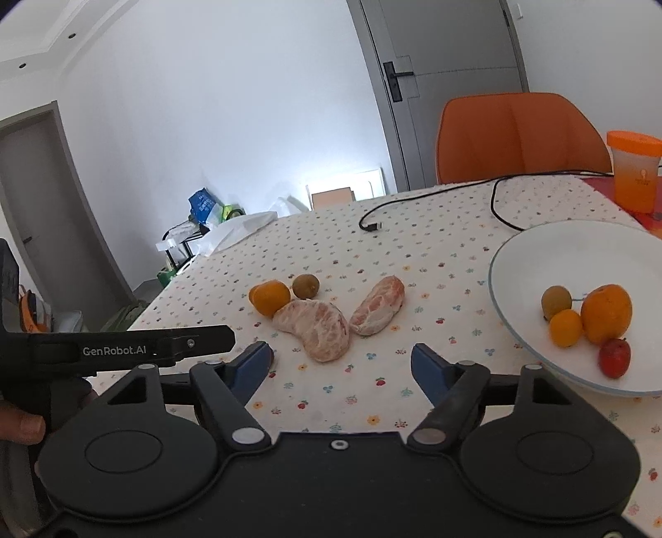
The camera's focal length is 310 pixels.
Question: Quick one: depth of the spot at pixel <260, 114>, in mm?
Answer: 1639 millimeters

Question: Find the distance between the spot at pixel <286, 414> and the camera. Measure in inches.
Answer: 7.9 inches

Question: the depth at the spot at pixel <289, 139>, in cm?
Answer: 170.3 centimeters

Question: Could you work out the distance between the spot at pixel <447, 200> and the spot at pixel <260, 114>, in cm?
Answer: 158.0 centimeters

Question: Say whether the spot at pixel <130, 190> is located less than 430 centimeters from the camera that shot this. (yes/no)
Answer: yes

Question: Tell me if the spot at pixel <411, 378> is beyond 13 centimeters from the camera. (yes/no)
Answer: yes

